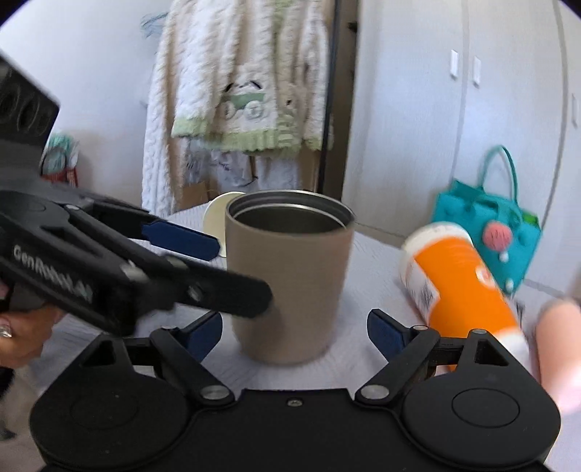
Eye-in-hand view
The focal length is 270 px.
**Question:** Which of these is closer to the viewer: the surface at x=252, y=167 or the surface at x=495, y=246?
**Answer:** The surface at x=495, y=246.

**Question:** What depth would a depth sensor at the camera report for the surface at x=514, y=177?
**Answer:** Approximately 54.3 centimetres.

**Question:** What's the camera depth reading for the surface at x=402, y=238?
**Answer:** Approximately 84.4 centimetres.

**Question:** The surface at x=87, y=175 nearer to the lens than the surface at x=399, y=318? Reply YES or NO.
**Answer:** NO.

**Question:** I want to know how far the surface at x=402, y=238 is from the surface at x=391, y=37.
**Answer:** Approximately 66.4 centimetres.

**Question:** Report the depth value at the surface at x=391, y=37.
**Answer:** Approximately 59.3 centimetres.

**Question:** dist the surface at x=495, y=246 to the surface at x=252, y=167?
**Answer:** Approximately 107.9 centimetres.

